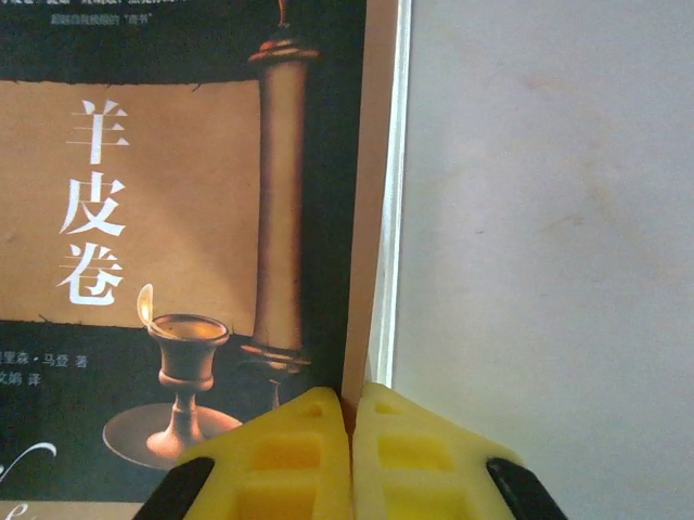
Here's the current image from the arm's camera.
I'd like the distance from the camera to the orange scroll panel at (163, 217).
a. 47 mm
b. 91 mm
b
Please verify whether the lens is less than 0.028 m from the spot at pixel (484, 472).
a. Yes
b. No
b
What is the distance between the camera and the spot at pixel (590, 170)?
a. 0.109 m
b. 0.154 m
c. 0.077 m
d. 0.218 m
c
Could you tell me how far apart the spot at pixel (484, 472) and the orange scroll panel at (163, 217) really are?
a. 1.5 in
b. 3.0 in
b
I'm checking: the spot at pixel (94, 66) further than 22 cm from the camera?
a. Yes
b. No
b
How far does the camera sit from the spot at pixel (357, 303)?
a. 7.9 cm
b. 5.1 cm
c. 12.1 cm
a
